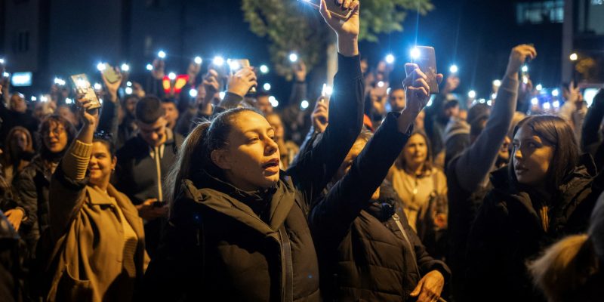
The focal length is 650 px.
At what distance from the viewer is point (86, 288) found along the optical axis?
394cm

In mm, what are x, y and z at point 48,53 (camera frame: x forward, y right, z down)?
(9156, -3574, -1379)

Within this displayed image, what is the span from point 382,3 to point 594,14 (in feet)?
32.3

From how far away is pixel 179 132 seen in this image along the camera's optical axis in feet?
23.2

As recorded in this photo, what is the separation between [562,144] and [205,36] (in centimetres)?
2085

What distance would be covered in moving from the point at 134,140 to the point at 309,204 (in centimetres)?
281

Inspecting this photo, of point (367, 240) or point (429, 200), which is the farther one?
point (429, 200)

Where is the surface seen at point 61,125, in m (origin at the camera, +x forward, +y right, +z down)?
(5.69, -2.11, -0.22)

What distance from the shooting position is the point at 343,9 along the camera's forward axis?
3154 mm

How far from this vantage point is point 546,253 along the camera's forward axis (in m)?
2.34

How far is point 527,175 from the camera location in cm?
374

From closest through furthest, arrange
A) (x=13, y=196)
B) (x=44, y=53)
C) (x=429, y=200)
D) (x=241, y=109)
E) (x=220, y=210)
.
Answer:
(x=220, y=210) → (x=241, y=109) → (x=13, y=196) → (x=429, y=200) → (x=44, y=53)

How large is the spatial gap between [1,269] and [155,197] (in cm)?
337

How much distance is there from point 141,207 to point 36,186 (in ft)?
3.29

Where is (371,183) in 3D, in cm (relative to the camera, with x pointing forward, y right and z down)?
(312, 34, 16)

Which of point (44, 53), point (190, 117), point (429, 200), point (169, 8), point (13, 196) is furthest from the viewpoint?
point (169, 8)

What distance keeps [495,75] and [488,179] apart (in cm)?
1787

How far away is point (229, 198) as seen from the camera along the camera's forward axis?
2.91m

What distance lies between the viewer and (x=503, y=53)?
77.4 feet

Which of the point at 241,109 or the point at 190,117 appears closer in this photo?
the point at 241,109

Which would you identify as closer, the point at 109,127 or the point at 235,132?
the point at 235,132

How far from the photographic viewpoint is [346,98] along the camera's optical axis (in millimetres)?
3232

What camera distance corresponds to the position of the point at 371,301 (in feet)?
11.1
